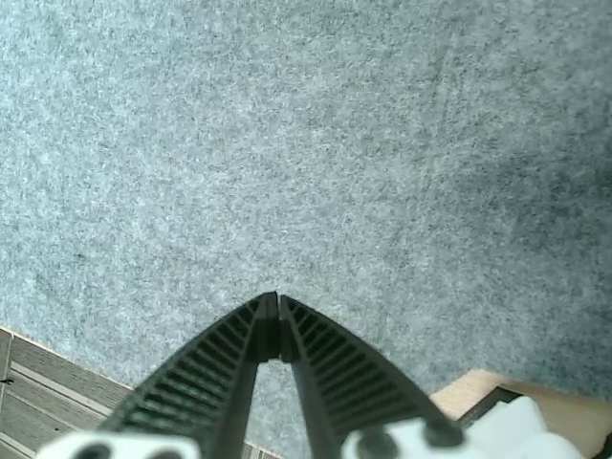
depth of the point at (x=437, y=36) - 22.7 centimetres
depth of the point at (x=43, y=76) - 32.2 centimetres
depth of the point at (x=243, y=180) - 26.7 centimetres
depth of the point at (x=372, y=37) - 23.8 centimetres
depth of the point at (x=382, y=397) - 8.4 centimetres
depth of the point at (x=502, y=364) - 21.7 centimetres
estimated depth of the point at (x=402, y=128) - 23.4 centimetres
